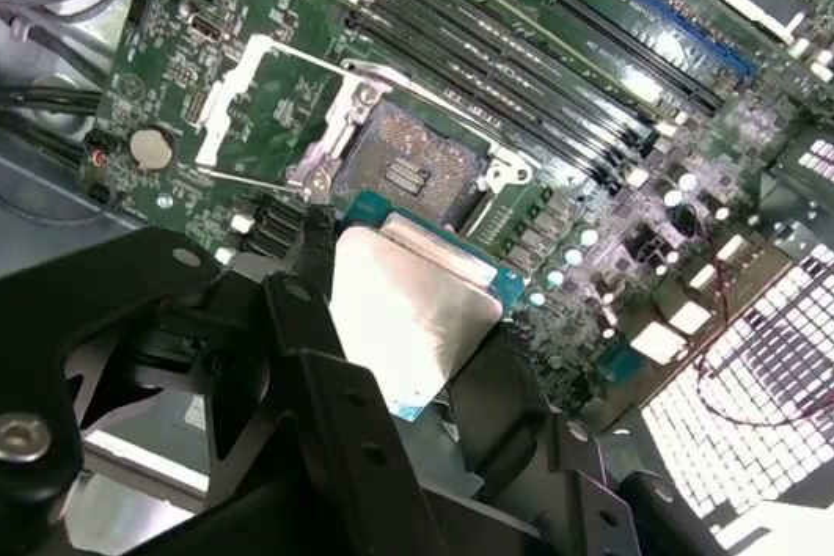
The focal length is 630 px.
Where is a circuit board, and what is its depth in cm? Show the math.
Location: (583, 123)
Edge pixels: (91, 189), (759, 189)
Size in the image = 759 − 91 = 668 px
Physical size ≈ 32.6 cm
Distance from the camera = focal length × physical size / size in the image = 630 × 32.6 / 668 = 30.7 cm
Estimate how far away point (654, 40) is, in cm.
26.0
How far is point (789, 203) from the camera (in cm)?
28.2
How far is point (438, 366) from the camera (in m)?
0.157
